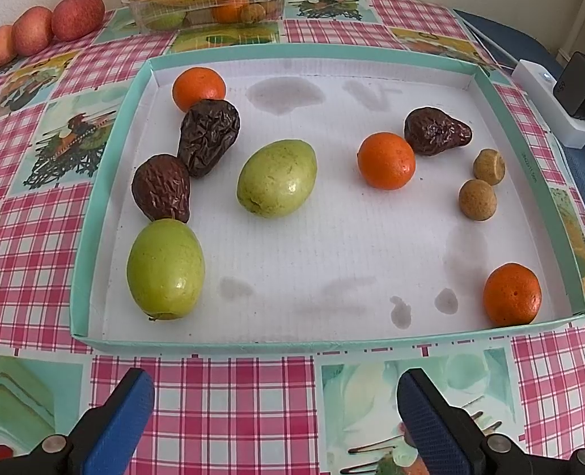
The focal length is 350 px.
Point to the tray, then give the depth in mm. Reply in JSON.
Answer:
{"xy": [436, 97], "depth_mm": 275}

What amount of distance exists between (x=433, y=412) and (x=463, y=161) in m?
0.212

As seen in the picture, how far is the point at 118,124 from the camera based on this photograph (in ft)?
0.703

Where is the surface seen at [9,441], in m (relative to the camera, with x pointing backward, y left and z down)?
(-0.130, 0.171, 0.117)

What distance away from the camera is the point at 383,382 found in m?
0.165

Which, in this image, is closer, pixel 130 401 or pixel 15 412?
pixel 130 401

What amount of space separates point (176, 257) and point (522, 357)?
0.208m

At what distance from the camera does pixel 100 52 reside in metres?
0.326

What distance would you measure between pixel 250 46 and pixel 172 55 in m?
0.066

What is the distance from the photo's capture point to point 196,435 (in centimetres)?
14.7

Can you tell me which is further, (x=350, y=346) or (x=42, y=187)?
(x=42, y=187)

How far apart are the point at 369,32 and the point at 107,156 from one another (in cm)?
31.9

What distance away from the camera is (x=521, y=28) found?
0.440 m

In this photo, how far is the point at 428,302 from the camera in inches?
7.31

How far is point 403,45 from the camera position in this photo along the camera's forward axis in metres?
0.327

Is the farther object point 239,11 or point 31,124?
point 239,11

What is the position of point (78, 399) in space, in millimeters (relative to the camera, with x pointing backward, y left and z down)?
(-152, 120, 87)

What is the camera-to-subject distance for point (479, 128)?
0.854ft
